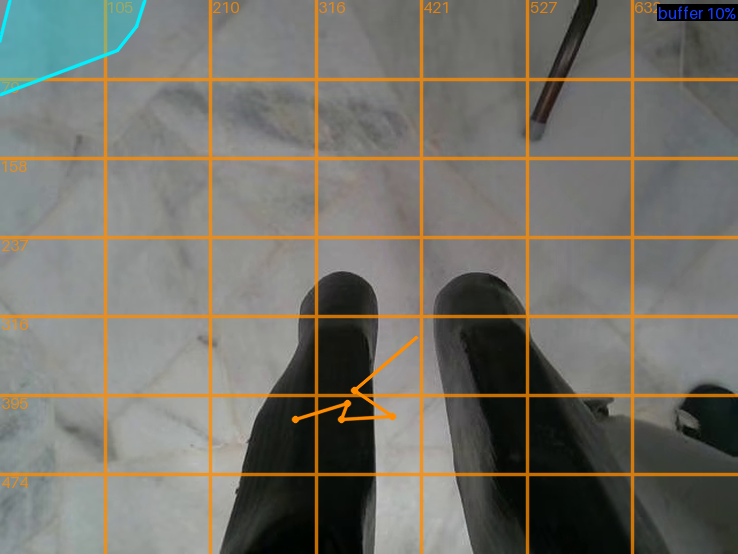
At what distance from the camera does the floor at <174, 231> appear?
About 65.0 cm.
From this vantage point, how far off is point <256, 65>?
About 63.9 cm.
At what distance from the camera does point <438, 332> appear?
About 8.9 cm.
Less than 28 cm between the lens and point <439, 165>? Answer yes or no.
No.
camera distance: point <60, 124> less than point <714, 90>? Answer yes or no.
No.
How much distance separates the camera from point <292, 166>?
About 62.8 cm.
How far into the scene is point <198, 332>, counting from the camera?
About 64.2 cm.
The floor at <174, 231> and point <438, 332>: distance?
About 63.3 cm.
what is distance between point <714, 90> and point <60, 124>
About 87.5 cm.
